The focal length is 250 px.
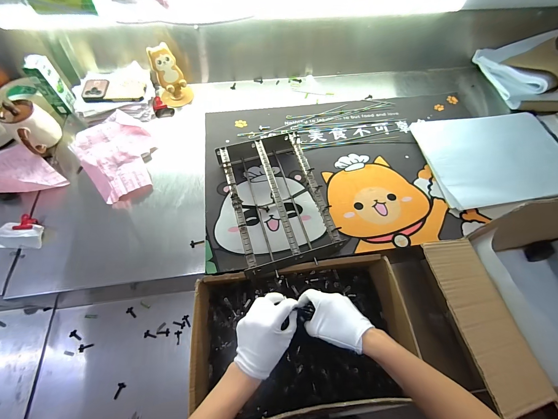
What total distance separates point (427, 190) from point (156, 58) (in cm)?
77.4

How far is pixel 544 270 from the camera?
2.070 feet

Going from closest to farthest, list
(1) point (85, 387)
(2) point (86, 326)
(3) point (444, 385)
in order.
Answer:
(3) point (444, 385), (1) point (85, 387), (2) point (86, 326)

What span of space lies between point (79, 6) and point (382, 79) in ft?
2.67

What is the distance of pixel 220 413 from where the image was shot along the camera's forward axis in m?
0.34

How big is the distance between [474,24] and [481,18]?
0.02m

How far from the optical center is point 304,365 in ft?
1.59

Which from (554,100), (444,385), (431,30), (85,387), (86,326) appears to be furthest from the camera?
(431,30)

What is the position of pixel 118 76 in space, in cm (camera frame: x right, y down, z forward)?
(-45.4, -37.7, 70.1)

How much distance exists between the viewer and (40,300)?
0.60 meters

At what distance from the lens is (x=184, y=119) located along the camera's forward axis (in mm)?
735

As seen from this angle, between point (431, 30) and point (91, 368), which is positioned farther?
point (431, 30)

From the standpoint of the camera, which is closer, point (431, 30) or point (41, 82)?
point (41, 82)

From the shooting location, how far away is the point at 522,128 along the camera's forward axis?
2.221 ft

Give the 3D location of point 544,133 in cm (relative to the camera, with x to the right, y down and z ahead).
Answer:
(72.7, -20.8, 67.7)

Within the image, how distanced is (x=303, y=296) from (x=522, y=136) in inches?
28.92

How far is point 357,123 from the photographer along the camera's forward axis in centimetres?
71.3

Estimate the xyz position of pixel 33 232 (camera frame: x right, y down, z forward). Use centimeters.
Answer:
(-52.2, 4.9, 52.5)

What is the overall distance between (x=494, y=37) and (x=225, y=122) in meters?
0.88

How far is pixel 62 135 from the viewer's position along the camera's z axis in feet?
2.23

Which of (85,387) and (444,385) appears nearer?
(444,385)

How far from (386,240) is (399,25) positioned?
653 millimetres

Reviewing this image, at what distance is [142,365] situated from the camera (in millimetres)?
549
